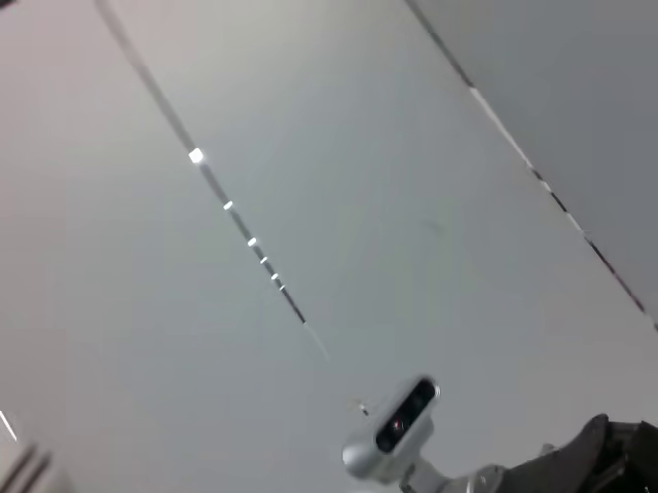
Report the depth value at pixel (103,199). The depth is 88.0 cm.
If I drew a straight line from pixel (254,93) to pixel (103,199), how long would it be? roughly 26.2 cm
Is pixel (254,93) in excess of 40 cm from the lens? yes
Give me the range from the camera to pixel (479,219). It's about 89.2 cm away.
